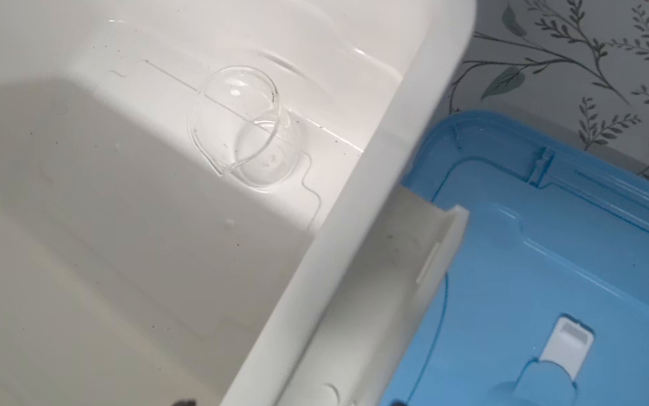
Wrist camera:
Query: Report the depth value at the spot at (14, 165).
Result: 355 millimetres
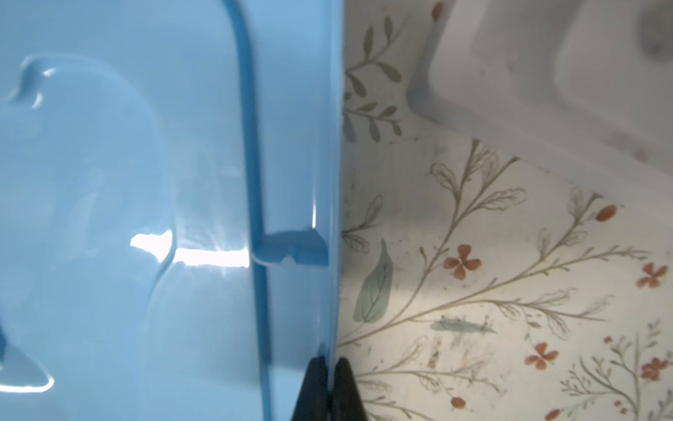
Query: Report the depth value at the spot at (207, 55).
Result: 70 millimetres
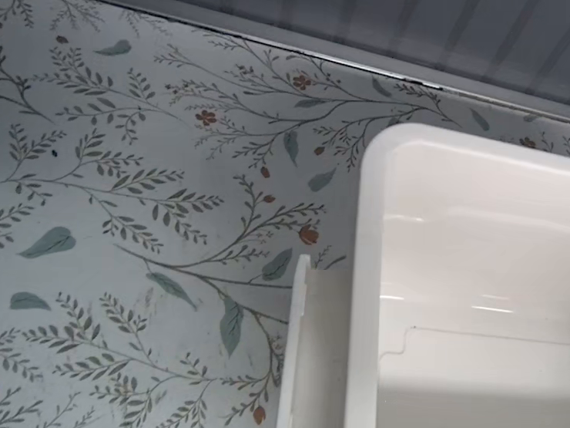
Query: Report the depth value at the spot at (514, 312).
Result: 409 millimetres
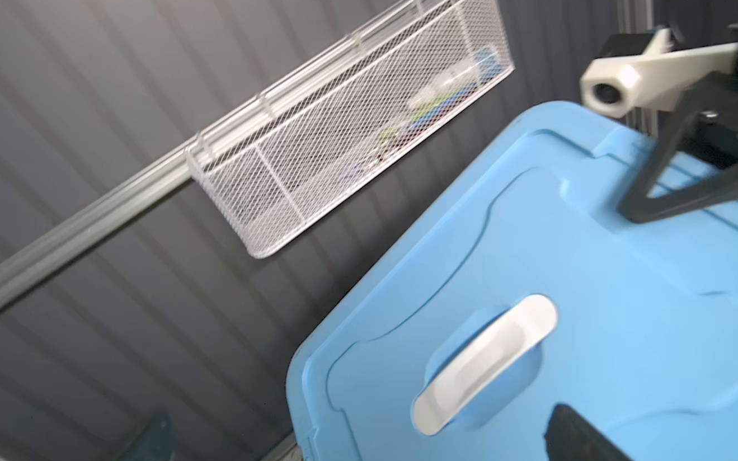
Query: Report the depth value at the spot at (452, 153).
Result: 644 millimetres
